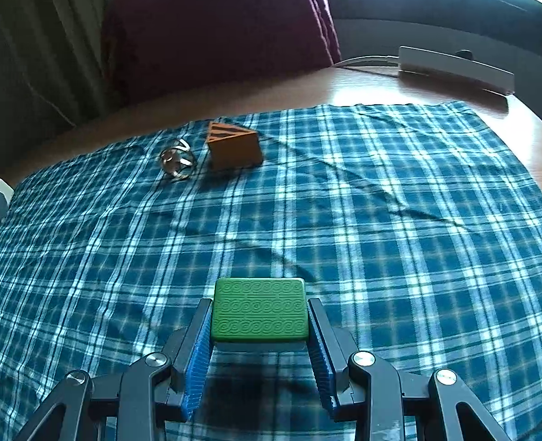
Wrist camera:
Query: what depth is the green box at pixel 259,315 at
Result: 98 millimetres or so.
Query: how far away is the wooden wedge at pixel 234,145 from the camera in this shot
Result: The wooden wedge at pixel 234,145 sits about 214 millimetres away.
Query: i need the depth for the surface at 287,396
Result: Looks like 103 millimetres.
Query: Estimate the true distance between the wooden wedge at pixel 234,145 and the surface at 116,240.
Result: The distance is about 119 millimetres.
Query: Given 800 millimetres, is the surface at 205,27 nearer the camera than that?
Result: Yes.
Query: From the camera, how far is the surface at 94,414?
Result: It's 51 millimetres away.
